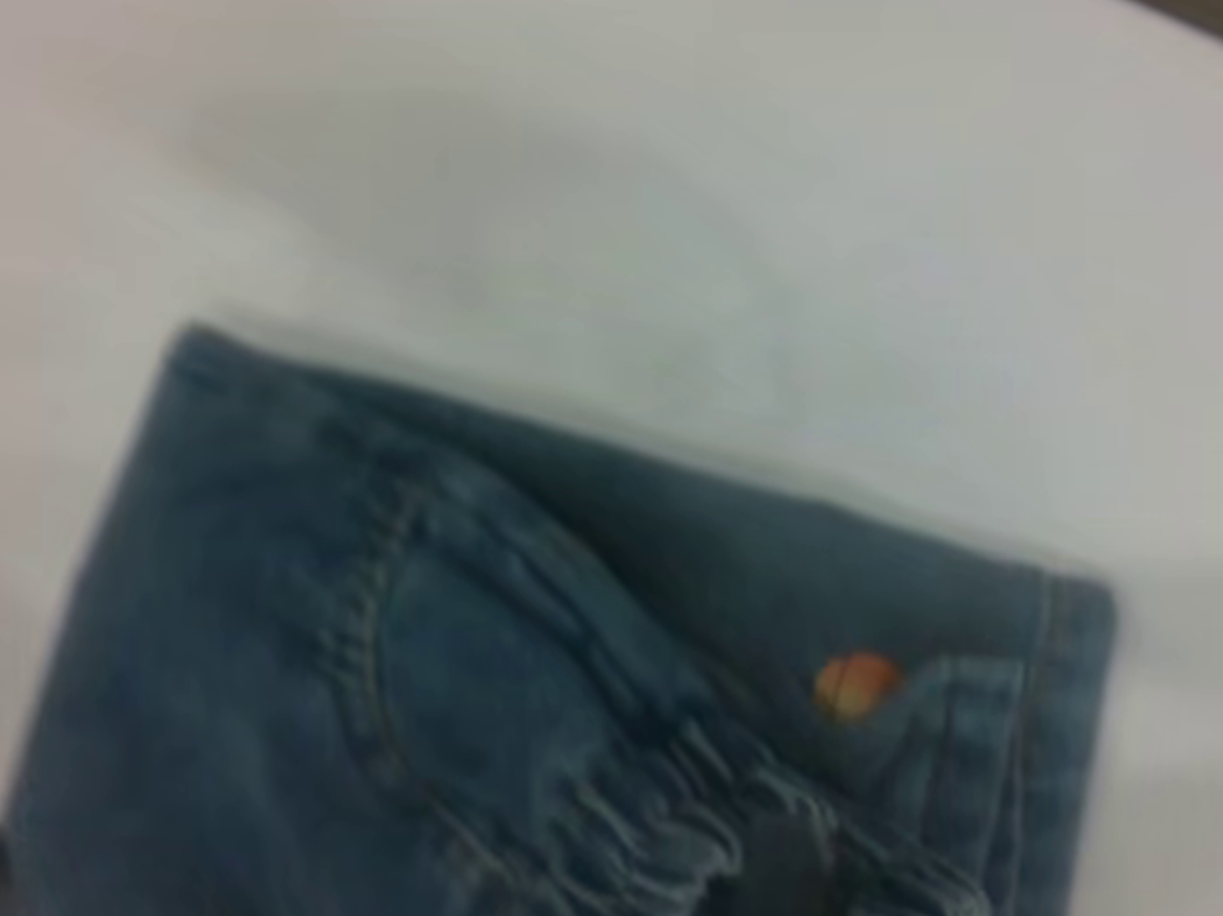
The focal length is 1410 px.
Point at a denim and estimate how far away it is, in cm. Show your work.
Location: (422, 709)
Edge pixels: (43, 693), (1076, 844)
Size in the image = √((1076 − 43)² + (844 − 693)²) = 1044 px
True size ≈ 29.3 cm
Distance from the camera = focal length × true size ÷ size in the image = 1410 × 29.3 ÷ 1044 = 39.6 cm
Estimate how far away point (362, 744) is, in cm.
38.8
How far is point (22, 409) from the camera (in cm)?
43.7
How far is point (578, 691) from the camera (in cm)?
37.8
